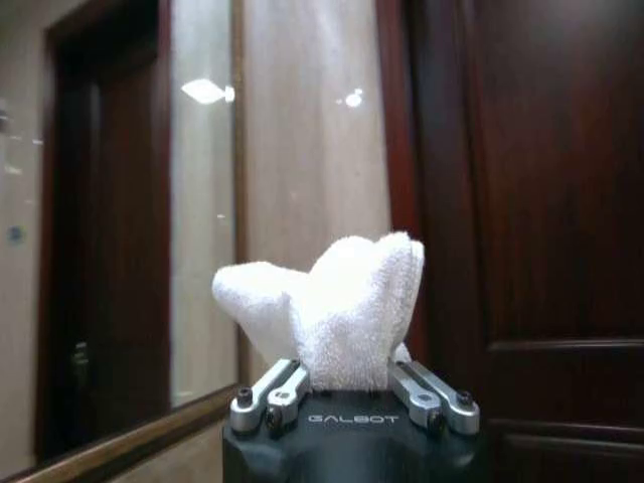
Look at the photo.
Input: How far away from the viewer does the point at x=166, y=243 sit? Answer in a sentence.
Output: It's about 44.2 in away.
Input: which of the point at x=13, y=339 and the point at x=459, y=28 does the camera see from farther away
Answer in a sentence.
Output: The point at x=13, y=339 is the more distant one.
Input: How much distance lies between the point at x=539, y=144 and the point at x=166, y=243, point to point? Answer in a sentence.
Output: I'd say 44.7 in.
